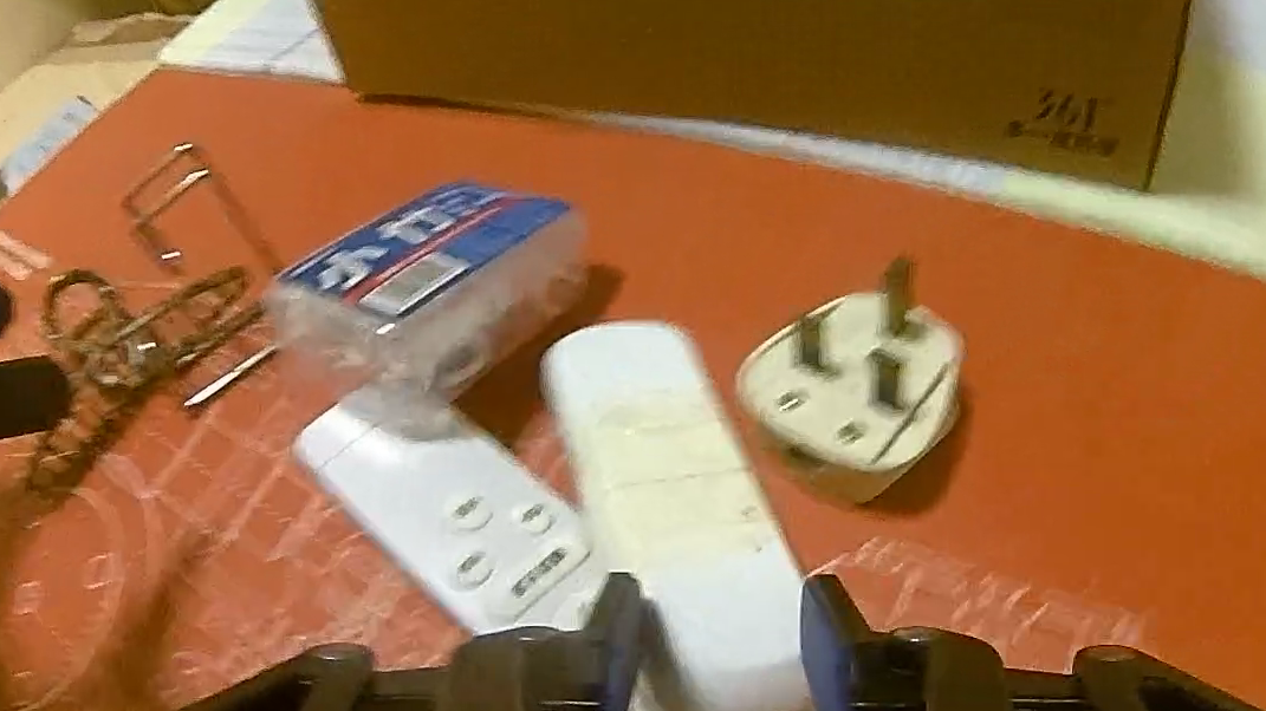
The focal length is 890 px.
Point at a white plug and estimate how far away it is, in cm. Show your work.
Pixel: (850, 391)
Opposite edges: (811, 311), (914, 464)
Span in the image = √((914 − 811)² + (464 − 311)²) = 184 px
Real span ≈ 4.2 cm
Depth = focal length × real span / span in the image = 890 × 4.2 / 184 = 20.3 cm
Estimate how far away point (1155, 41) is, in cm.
21.9
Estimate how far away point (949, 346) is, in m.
0.213
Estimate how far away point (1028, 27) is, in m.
0.233
